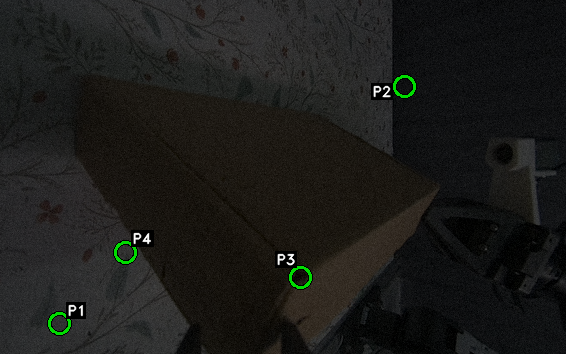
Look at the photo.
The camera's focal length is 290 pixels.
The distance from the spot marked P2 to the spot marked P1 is 85.7 centimeters.
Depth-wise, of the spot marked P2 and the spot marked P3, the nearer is the spot marked P3.
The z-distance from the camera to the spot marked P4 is 19.8 centimeters.
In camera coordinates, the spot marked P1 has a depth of 16.2 centimeters.
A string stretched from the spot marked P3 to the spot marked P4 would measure 16.9 centimeters.
